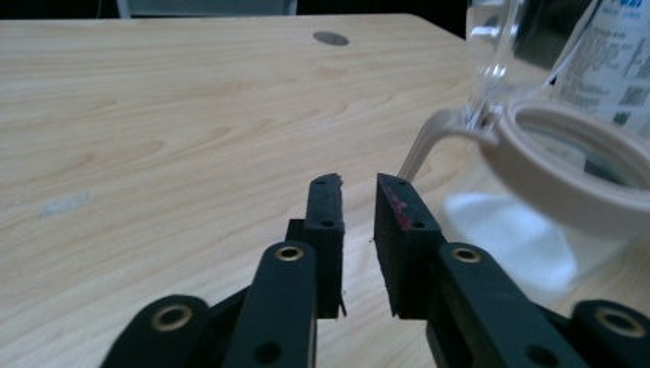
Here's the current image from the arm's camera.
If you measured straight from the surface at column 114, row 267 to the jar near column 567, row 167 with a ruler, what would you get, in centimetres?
The distance is about 20.5 centimetres.

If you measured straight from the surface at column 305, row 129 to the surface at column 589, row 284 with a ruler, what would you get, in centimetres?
The distance is about 22.5 centimetres.

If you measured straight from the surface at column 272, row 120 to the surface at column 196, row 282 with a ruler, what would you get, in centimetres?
The distance is about 15.4 centimetres.

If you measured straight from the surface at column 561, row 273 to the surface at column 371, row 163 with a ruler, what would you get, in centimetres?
The distance is about 14.3 centimetres.

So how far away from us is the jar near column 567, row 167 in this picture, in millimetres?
125 millimetres, roughly.

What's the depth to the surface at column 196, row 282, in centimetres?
16.4 centimetres, roughly.

